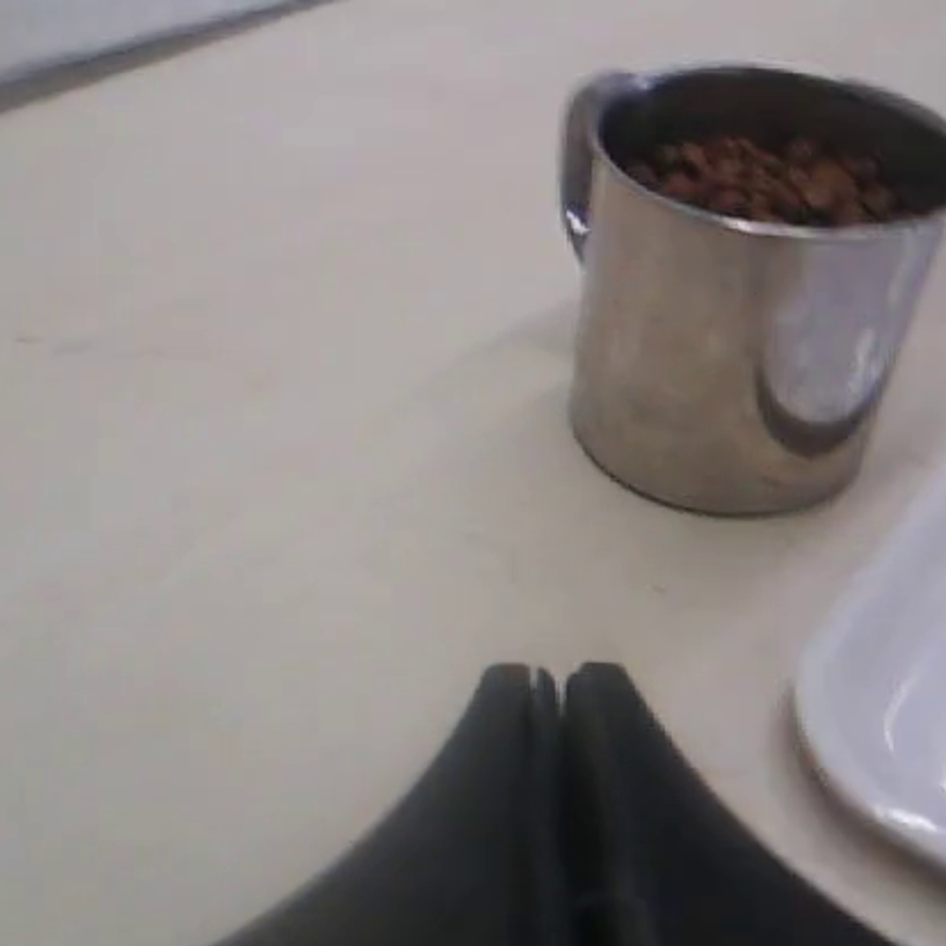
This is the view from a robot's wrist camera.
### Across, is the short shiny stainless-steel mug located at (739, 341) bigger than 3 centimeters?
Yes

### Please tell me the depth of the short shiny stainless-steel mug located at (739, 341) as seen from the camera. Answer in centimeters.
22.9 centimeters

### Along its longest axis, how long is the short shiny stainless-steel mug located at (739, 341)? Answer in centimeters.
10.7 centimeters

